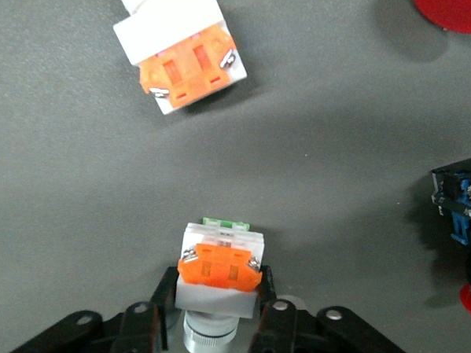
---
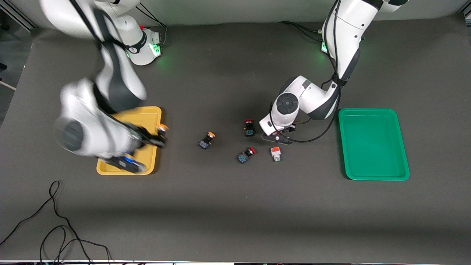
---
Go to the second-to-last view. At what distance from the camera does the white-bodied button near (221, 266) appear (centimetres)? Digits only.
13.4
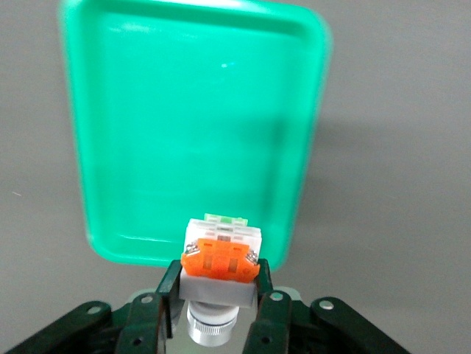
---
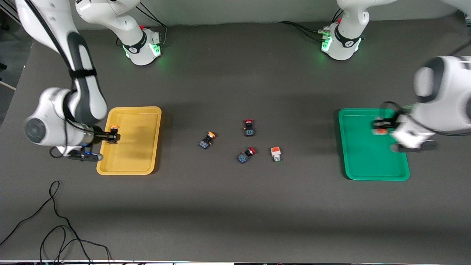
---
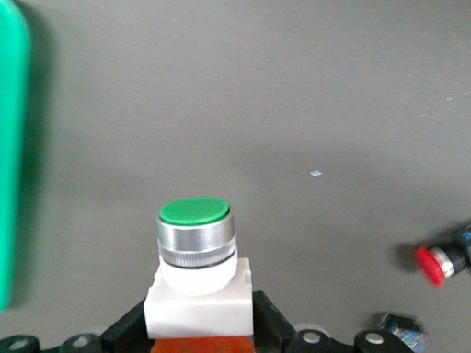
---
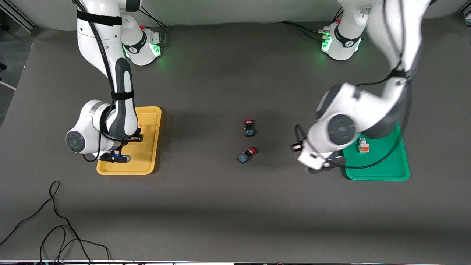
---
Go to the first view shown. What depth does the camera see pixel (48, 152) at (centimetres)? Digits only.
14.9
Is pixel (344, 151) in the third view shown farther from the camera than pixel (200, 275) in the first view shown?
Yes.
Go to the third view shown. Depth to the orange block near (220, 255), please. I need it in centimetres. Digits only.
13.4
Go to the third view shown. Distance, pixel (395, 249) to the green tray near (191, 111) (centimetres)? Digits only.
35.8
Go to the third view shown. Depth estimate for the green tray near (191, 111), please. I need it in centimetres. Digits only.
34.2
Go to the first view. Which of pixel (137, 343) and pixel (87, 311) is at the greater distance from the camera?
pixel (87, 311)
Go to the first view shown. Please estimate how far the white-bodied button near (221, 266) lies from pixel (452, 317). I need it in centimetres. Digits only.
14.1
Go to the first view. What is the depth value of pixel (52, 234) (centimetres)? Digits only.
16.1
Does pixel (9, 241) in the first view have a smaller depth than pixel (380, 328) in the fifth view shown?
Yes.
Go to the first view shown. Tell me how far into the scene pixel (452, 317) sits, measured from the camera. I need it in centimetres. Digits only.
17.1
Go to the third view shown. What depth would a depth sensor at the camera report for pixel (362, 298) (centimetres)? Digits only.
46.8
